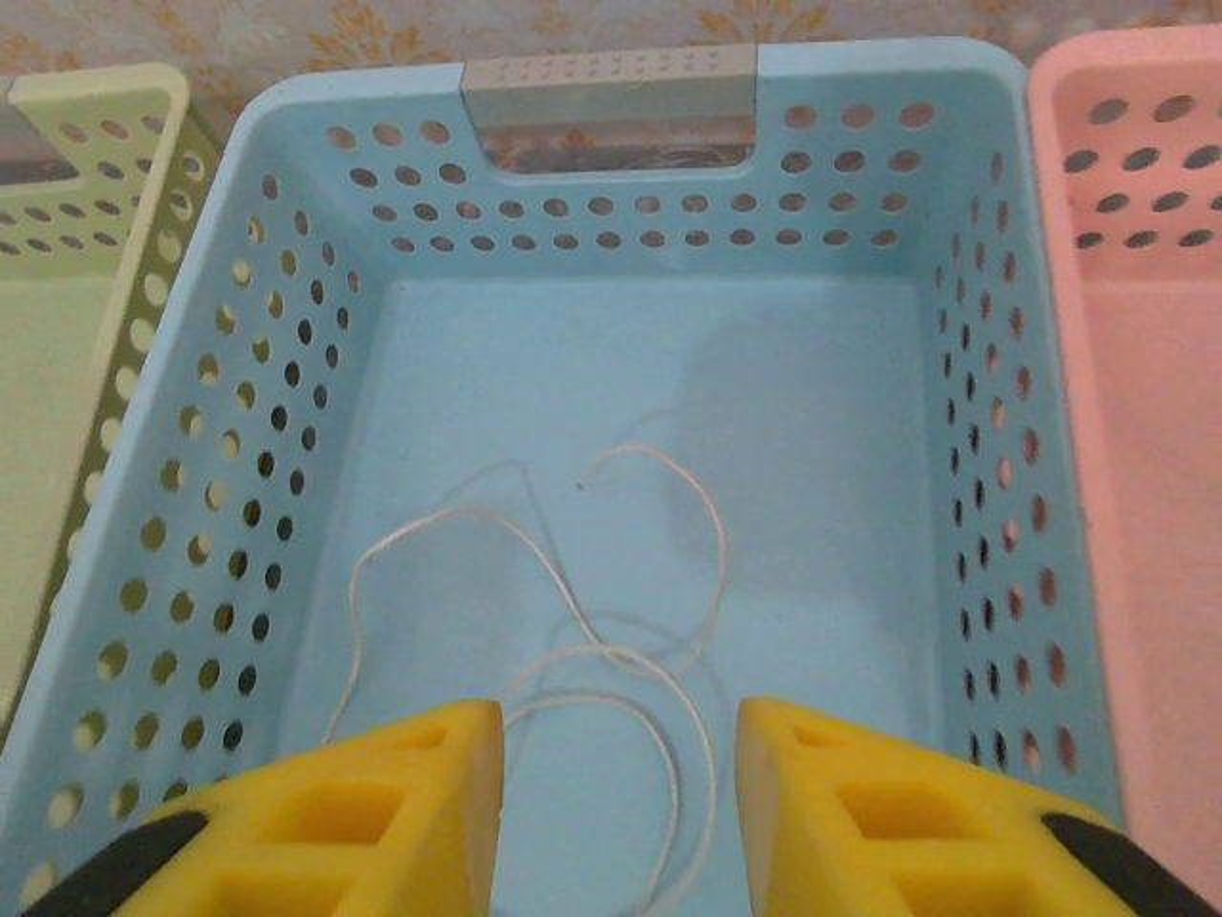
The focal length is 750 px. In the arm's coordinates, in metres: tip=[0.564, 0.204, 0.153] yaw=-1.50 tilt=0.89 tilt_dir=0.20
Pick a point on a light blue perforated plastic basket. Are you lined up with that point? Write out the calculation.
Light blue perforated plastic basket: at (963, 440)
Going straight down, the gripper lands at: (695, 762)
Offset right in the image ~ 0.077 m
Offset up in the image ~ 0.078 m
Image right, in the arm's axes = (cos(yaw), sin(yaw)) = (cos(-1.50), sin(-1.50)) = (0.071, -0.997)
Image up, in the arm's axes = (-sin(yaw), cos(yaw)) = (0.997, 0.071)
Move = offset right * image right + offset up * image up = 0.077 * (0.071, -0.997) + 0.078 * (0.997, 0.071) = (0.083, -0.071) m
Goal = tip + move = (0.564, 0.204) + (0.083, -0.071) = (0.647, 0.133) m
Length of the move = sqrt(0.083**2 + (-0.071)**2) = 0.109 m
Lined up (within 0.02 m)? 0.109 >= 0.02, so no
